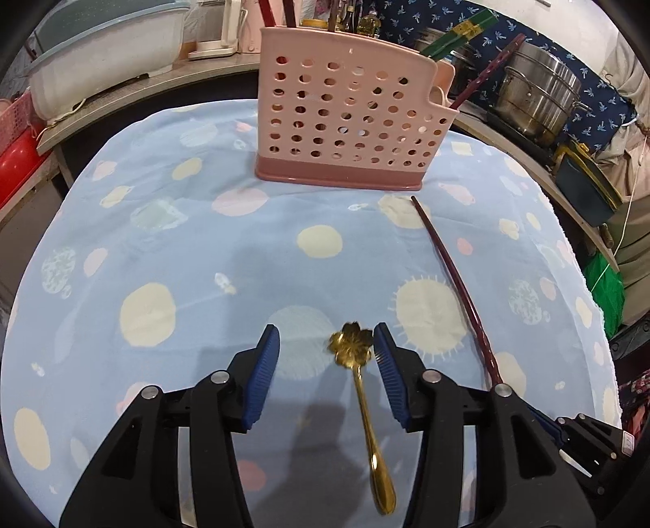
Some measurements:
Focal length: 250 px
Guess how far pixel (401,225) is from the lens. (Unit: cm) Roughly 21.6 centimetres
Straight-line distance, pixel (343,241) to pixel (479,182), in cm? Roughly 24.8 centimetres
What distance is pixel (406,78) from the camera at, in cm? Roughly 15.1 centimetres
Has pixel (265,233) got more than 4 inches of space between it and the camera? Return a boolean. True
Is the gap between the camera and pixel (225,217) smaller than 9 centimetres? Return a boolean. False
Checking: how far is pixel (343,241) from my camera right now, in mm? Roughly 196 millimetres
